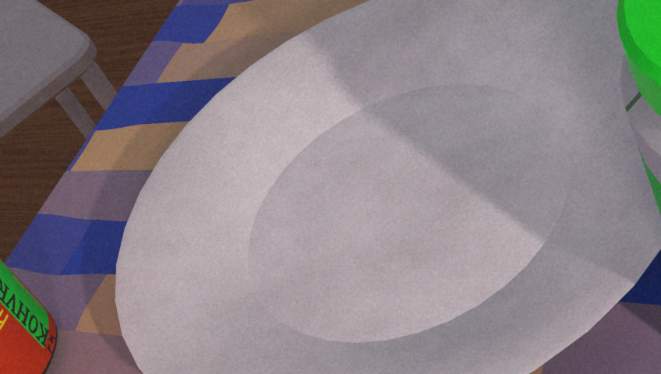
### Depth to the plate @ 396,199, please. [mm] Tell me briefly.
The plate @ 396,199 lies at roughly 380mm from the camera.

### Taking the point at 546,335 as the reference, how far behind it is the point at 424,205 in depth (mm)? Answer in a sentence.
The camera's distance to the point at 424,205 is greater than its distance to the point at 546,335 by 71mm.

### Depth reading at the point at 479,171 (mm)? Answer in a sentence.
The distance from the camera to the point at 479,171 is 374mm.

